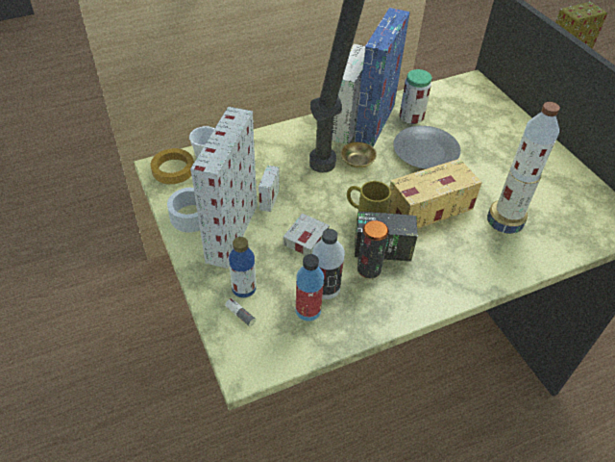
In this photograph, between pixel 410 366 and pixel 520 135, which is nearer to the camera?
pixel 520 135

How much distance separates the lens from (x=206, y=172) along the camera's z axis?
1.111 m

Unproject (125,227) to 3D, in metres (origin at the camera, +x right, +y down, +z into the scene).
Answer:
(-0.742, -0.014, 2.434)

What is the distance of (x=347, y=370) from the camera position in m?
2.038

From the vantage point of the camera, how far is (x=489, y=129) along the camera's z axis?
1.662 metres

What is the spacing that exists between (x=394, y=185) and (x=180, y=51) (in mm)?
809

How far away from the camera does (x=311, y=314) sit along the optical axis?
121.5 cm

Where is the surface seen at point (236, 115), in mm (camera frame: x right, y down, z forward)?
(-144, -236, 1225)

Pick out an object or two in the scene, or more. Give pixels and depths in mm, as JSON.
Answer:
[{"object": "can", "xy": [372, 249], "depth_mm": 1233}, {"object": "jar", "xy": [415, 96], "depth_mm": 1595}, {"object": "mug", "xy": [374, 193], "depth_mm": 1403}, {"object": "box", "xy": [268, 189], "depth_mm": 1376}]

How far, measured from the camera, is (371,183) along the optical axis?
1.377 metres

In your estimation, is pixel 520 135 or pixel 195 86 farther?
pixel 195 86

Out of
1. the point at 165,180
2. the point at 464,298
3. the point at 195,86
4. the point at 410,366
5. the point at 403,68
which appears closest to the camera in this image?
the point at 464,298

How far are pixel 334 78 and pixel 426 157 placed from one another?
1.277 ft

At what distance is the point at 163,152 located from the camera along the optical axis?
5.013ft

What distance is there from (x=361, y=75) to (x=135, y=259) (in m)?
1.251

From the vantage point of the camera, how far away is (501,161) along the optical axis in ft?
5.170

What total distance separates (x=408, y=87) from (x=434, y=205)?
0.384 meters

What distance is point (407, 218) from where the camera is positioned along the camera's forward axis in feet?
4.317
